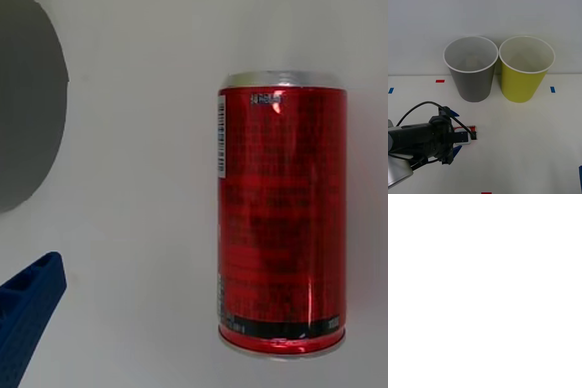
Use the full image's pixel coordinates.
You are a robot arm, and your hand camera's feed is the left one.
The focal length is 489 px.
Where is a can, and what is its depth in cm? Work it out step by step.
Pixel: (280, 212)
Opposite edges: (282, 72), (282, 354)
Apparent size = 354 - 72 = 282 px
True size ≈ 10.1 cm
Depth = focal length · true size / apparent size = 489 · 10.1 / 282 = 17.5 cm
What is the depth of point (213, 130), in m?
0.245
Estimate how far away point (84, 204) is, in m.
0.289
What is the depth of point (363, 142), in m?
0.208
